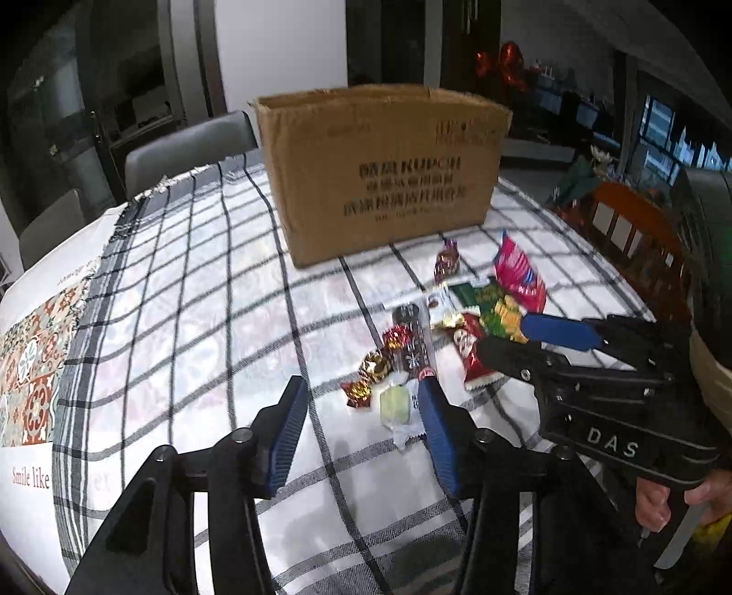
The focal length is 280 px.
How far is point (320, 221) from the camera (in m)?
0.233
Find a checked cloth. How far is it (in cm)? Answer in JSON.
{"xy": [201, 319], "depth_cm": 23.1}
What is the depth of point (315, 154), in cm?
18.4
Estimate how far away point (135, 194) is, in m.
0.492
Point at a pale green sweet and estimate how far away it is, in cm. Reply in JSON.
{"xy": [395, 401], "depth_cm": 17.1}
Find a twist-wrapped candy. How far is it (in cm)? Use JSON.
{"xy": [357, 391], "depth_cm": 17.9}
